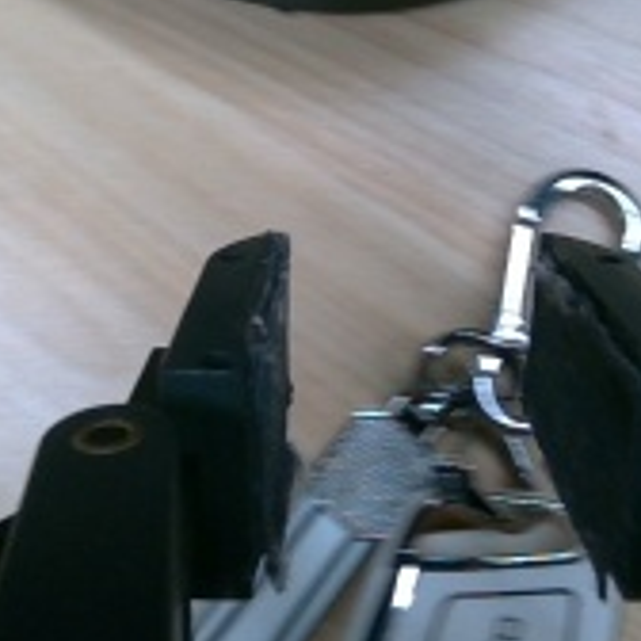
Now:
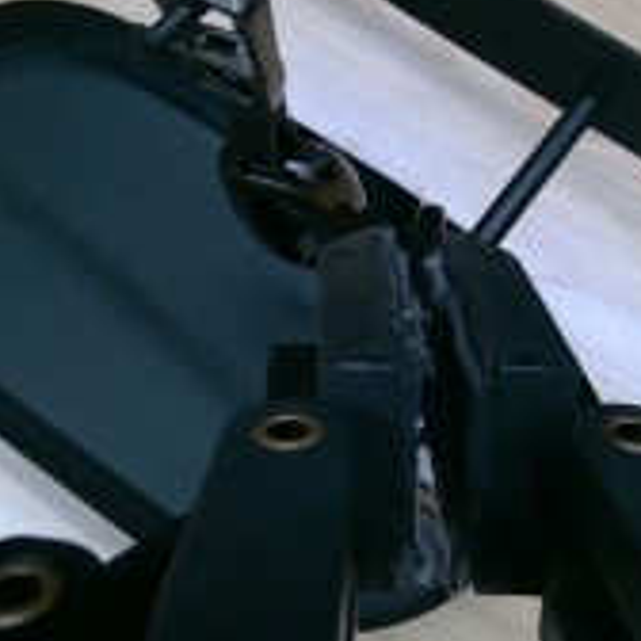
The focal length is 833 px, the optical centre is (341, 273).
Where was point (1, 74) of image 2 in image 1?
out of view
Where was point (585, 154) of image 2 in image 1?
out of view
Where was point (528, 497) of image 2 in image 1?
on the gripper
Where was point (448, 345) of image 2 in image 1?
on the gripper
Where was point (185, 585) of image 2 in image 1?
on the gripper
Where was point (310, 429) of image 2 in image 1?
on the gripper
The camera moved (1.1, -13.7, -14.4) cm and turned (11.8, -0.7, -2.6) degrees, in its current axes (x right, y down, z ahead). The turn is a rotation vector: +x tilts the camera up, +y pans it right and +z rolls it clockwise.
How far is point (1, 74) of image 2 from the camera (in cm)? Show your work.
Match in image 1: out of view, so can't triangulate
Depth by eye ≈ 35.1 cm
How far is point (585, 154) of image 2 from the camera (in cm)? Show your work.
Match in image 1: out of view, so can't triangulate
Depth by eye ≈ 34.2 cm
